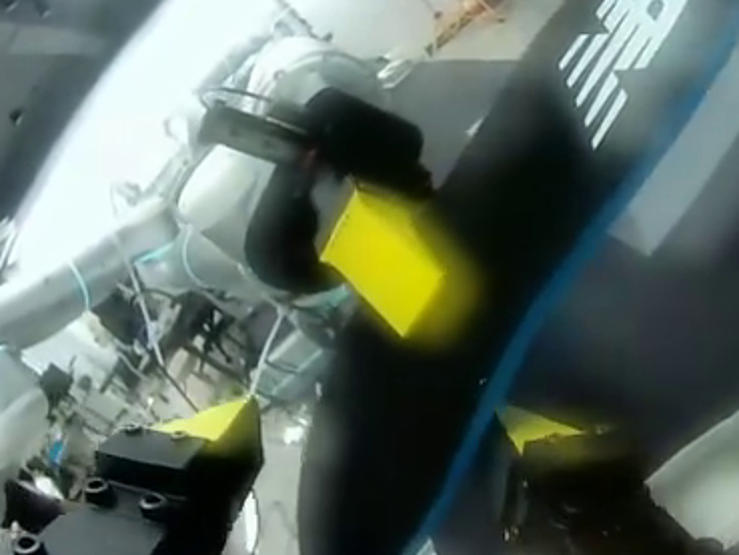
Given the insole at (547, 205) and the point at (95, 63), the farther one from the lens is the point at (95, 63).
The point at (77, 199) has a depth from the camera of 13 ft.
In this image, the depth of the point at (61, 113) is roughly 11 ft.
With the point at (601, 333) set to zero depth, the point at (163, 49) sits at 10 ft.
From where the picture was taken, the point at (661, 363) is about 1 ft away.
